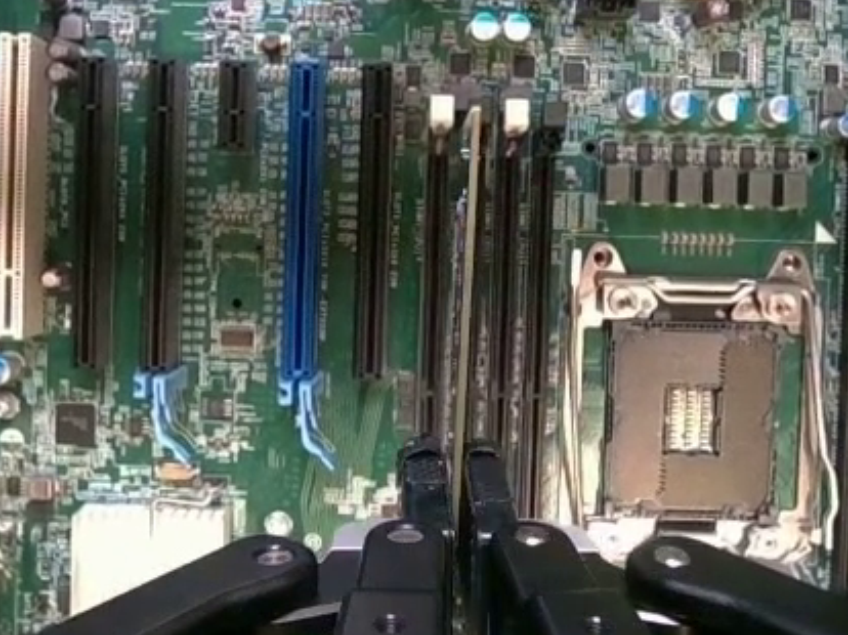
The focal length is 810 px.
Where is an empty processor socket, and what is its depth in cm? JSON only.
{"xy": [691, 412], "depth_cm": 23.6}
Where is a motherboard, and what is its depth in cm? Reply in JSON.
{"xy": [222, 277], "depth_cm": 23.8}
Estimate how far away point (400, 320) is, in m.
0.24
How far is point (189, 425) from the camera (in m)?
0.24
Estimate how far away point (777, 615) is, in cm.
8.9
